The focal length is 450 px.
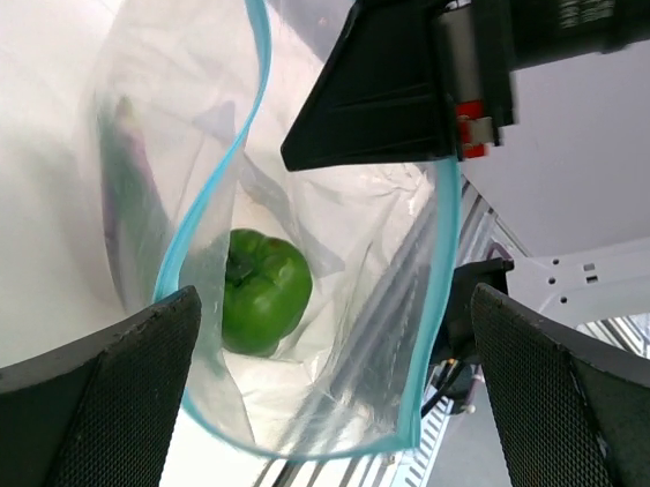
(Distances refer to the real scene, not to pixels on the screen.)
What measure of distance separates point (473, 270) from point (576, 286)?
8.6 centimetres

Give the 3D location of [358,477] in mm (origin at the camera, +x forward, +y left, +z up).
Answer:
(410, -30, -213)

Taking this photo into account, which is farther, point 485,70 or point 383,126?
point 383,126

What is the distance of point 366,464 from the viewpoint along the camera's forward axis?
0.419m

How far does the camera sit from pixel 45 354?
0.289 feet

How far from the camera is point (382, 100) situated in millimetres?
167

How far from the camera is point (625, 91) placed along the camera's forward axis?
1.729 ft

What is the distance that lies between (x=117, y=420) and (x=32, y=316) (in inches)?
10.73

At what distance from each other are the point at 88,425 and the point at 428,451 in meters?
0.446

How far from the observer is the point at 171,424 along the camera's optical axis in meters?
0.126

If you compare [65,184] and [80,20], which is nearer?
[65,184]

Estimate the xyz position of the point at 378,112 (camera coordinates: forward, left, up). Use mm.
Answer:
(169, -20, 50)

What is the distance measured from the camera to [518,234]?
0.722 m

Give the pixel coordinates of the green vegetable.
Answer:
(264, 291)

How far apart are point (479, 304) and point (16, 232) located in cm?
33.4

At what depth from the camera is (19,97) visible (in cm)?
37.1

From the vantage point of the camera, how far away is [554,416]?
0.092 m

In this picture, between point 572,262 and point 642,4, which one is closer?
point 642,4
